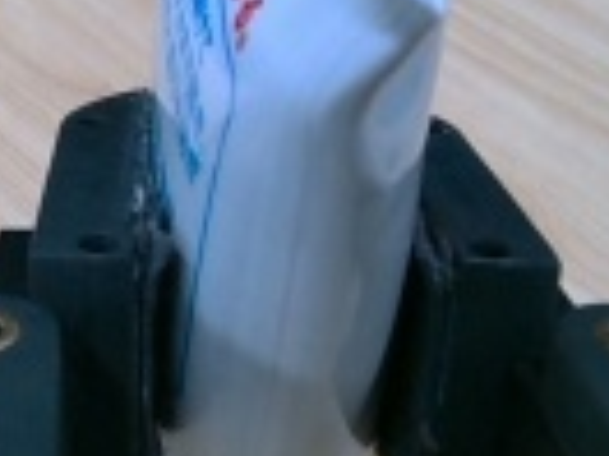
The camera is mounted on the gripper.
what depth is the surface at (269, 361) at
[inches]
about 3.1 inches

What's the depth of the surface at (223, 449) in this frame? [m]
about 0.084 meters

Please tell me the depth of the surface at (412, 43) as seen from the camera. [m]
about 0.062 meters

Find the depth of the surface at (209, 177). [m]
about 0.074 meters

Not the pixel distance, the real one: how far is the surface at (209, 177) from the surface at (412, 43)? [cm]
about 2.0 centimeters

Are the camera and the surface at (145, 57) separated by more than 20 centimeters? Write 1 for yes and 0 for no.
1

